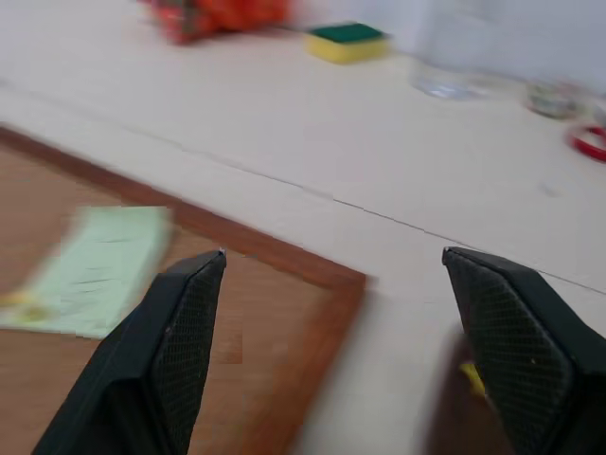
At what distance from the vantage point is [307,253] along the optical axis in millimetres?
196

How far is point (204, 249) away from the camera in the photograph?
0.639ft

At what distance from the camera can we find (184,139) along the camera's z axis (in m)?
0.31

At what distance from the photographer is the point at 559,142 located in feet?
1.22

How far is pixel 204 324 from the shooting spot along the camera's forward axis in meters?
0.08

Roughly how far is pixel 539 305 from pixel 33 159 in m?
0.28

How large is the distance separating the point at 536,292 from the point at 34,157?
0.937ft

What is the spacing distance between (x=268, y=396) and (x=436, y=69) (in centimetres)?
42.7

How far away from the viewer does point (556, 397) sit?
0.197 feet

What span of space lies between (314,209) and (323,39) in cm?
33.1

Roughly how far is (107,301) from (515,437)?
0.514ft

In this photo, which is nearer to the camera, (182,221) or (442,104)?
(182,221)

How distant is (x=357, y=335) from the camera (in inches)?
6.85

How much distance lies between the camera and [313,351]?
0.502 ft

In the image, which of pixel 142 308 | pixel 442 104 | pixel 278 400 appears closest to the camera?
pixel 142 308

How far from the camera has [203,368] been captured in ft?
0.27

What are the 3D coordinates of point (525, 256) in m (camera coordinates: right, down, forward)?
(0.142, 0.018, 0.231)

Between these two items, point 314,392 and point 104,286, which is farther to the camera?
point 104,286

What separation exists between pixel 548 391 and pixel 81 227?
210 mm

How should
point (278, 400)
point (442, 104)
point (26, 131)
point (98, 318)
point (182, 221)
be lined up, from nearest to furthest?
point (278, 400) < point (98, 318) < point (182, 221) < point (26, 131) < point (442, 104)

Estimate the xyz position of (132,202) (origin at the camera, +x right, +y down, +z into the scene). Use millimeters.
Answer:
(-96, -15, 217)

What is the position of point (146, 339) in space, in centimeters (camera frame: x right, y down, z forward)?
(-2.5, 1.9, 6.2)

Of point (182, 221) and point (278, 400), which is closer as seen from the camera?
point (278, 400)
